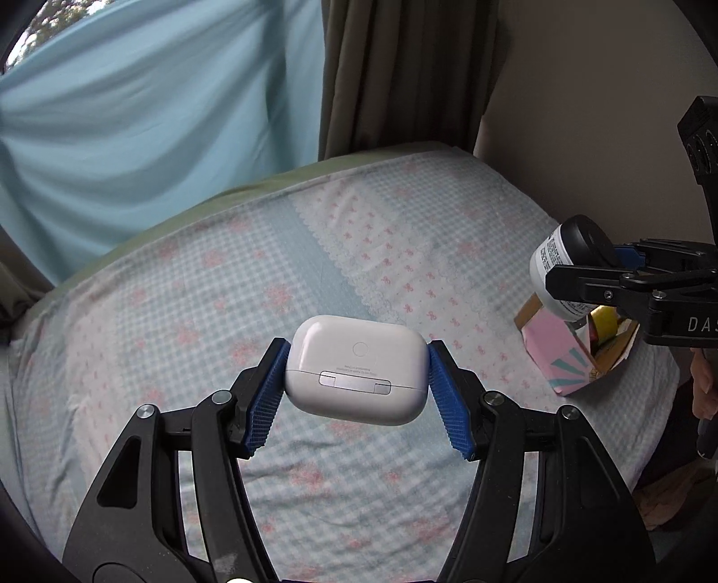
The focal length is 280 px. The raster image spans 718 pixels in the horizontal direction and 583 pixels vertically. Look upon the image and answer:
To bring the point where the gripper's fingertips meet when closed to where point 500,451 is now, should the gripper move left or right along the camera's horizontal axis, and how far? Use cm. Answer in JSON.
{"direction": "right", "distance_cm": 3.6}

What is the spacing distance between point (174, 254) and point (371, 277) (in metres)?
0.394

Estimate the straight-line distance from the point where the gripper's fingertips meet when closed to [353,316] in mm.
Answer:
279

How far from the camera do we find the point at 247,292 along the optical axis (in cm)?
42.4

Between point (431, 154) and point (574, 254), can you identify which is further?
point (431, 154)

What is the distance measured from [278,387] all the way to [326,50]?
0.736m

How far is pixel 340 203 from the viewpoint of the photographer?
0.555m

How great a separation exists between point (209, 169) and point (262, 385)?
0.791 metres

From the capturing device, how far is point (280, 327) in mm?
389

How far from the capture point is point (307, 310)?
1.347ft

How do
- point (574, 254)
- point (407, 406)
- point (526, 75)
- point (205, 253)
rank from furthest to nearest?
point (526, 75)
point (205, 253)
point (574, 254)
point (407, 406)

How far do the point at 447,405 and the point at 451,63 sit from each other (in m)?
0.904

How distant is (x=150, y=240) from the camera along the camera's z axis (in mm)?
462

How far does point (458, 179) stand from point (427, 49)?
40.6 centimetres

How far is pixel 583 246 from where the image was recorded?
0.108m

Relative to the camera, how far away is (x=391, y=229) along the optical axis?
20.39 inches

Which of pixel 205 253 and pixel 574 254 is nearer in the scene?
pixel 574 254

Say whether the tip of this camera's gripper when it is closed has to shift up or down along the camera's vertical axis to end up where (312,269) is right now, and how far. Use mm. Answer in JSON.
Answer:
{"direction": "up", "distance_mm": 48}

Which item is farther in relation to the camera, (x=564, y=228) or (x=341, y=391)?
(x=564, y=228)

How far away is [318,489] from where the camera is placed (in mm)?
245

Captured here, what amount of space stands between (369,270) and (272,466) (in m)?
0.336

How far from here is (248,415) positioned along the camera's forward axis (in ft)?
0.221

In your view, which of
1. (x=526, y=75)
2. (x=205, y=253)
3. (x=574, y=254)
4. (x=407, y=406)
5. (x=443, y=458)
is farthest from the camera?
(x=526, y=75)

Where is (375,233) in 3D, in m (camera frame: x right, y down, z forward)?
(0.031, -0.083, 0.512)

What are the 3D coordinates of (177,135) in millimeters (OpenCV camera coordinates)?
(-482, -380, 545)

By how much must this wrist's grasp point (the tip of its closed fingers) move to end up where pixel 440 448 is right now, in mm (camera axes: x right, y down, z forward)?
(101, 177, 152)

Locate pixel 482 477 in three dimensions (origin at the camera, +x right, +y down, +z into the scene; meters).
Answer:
(0.029, 0.047, 0.047)
